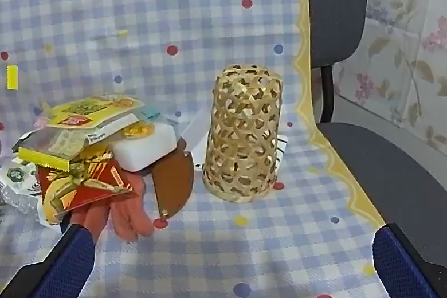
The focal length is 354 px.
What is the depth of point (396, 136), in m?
0.64
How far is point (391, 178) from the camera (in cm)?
40.7
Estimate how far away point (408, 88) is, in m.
0.59
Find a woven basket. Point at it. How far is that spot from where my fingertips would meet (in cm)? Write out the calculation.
Where the fingertips would meet: pixel (234, 227), depth ≈ 12.9 cm
Woven basket: pixel (243, 136), depth ≈ 32.6 cm
Ahead = object depth − fingertip depth = 32.6 − 12.9 = 19.7 cm
Right of the fingertips ≈ 1.0 cm
Down from the fingertips ≈ -3.1 cm
Straight-line distance = √(ahead² + right² + down²) = √(19.7² + 1.0² + (-3.1)²) = 20.0 cm
